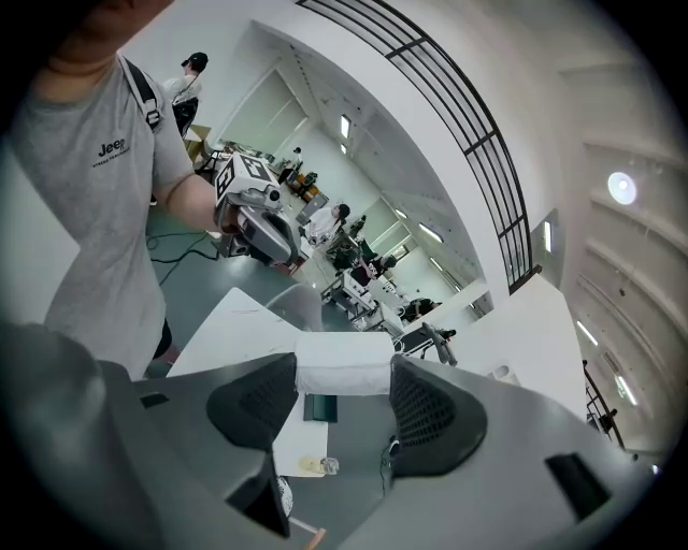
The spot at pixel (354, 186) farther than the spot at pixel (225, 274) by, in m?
Around 4.27 m
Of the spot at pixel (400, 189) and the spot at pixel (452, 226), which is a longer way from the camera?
The spot at pixel (400, 189)
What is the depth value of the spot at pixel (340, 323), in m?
Around 2.51 m
